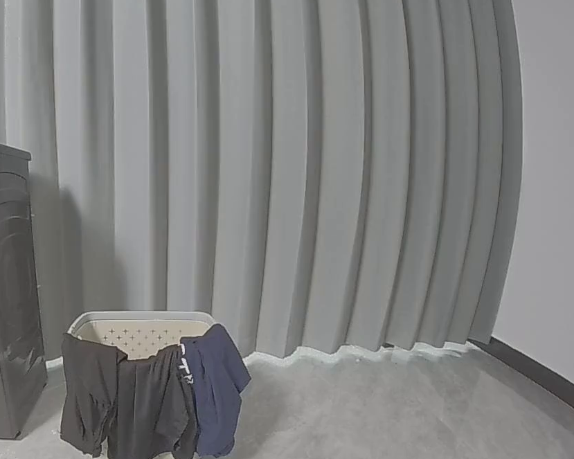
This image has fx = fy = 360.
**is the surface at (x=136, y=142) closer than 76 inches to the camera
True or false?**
True

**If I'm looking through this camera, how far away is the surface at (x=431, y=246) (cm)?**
It's about 172 centimetres away.

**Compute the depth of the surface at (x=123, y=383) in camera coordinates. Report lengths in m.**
0.67 metres from the camera.

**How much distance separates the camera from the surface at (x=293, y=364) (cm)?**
About 152 centimetres from the camera.

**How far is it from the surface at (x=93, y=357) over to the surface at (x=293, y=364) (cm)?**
Around 102 centimetres, point to point.

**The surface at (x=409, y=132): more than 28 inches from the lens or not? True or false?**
True

